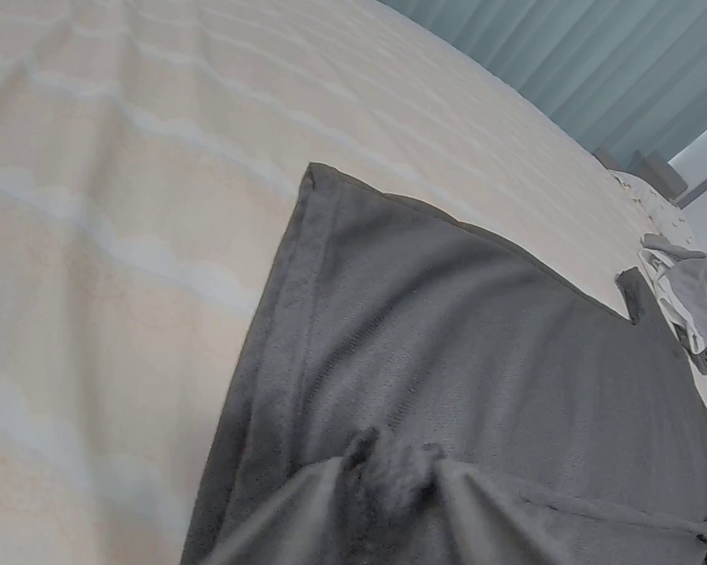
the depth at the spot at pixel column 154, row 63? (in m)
Approx. 0.185m.
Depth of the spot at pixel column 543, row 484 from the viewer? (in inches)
Approx. 4.8in.
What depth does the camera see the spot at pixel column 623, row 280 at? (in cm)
Approx. 34.4cm.
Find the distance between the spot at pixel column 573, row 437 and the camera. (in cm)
Approx. 15.0cm.
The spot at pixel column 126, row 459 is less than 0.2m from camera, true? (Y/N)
Y.
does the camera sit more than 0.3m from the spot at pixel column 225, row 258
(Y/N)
N.
